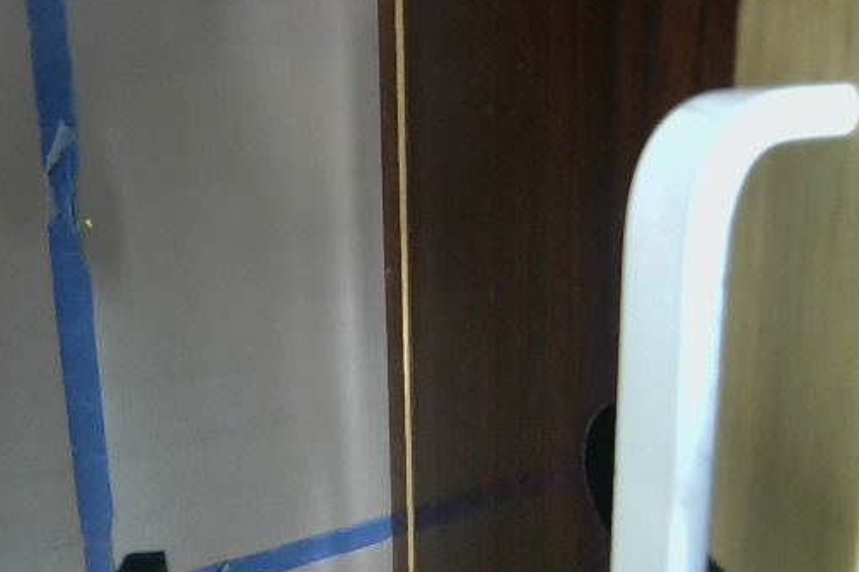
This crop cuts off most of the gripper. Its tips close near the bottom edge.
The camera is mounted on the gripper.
You're trying to reach the brass-coloured plate at (817, 212). Move left or right? -> Right.
Left or right of the claw is the white handle at (673, 383)? -> Right.
What up/down adjustment of the end effector, in its own frame, centers it on the white handle at (673, 383)? -> 47 mm up.
Using the camera on my hand, how far up or down is the brass-coloured plate at (817, 212) from where I point? -> 72 mm up.
